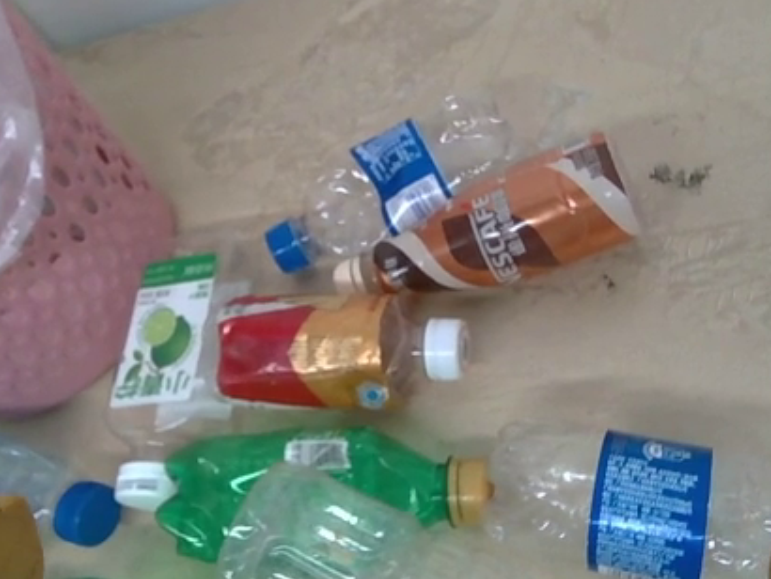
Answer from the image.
Relative to the jaws, the side-to-side position of the orange-brown bottle at (561, 209) is 7.3 centimetres to the right.
Along the tool axis, the orange-brown bottle at (561, 209) sits beyond the tool tip by 25.9 centimetres.
